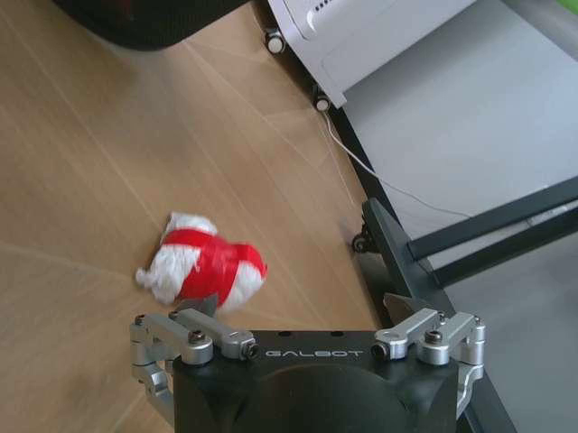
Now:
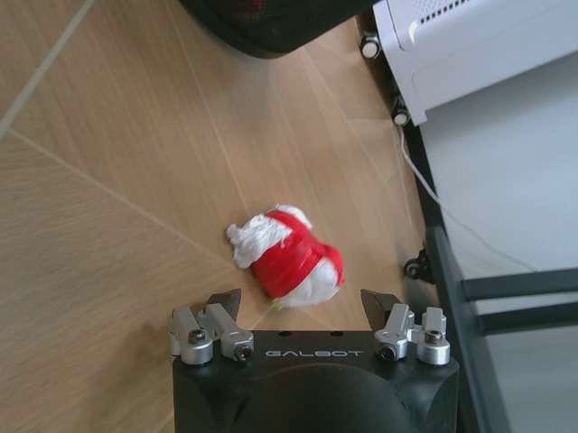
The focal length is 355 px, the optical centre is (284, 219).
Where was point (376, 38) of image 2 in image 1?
[278, 32]
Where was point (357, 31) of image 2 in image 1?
[259, 28]
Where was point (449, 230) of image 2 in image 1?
[390, 198]
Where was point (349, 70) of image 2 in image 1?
[257, 69]
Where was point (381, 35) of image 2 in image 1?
[282, 29]
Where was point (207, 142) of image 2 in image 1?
[97, 168]
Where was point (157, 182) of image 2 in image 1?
[41, 219]
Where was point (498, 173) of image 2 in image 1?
[422, 136]
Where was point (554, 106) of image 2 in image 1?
[455, 65]
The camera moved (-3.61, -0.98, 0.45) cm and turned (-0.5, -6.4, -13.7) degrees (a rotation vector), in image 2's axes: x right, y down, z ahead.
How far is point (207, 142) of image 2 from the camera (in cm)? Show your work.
Match in image 1: (97, 168)
Lens distortion: small
Corrected for the turn = (97, 168) rotated by (0.5, 6.4, 13.7) degrees = (161, 131)
Disparity in x = 161 - 207 = -46 px
Pixels from centre = 161 - 284 = -123 px
Depth = (focal length * move right - pixels from centre * move ahead) / disparity = (355 * (-3.61) - (-123) * 0.45) / (-46) = (-1281.55 - (-55.35)) / (-46) = -1226.2 / (-46) = 26.7 cm
